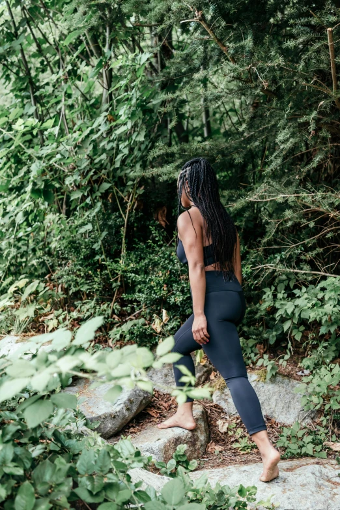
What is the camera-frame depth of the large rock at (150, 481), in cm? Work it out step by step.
Edge pixels: (129, 471), (166, 483)
True span across the line of sight ≈ 20.2 cm
Span in pixels = √((166 − 129)² + (483 − 471)²) = 39 px
Focal length ≈ 460 px
Depth = focal length × true span / span in pixels = 460 × 20.2 / 39 = 238.3 cm
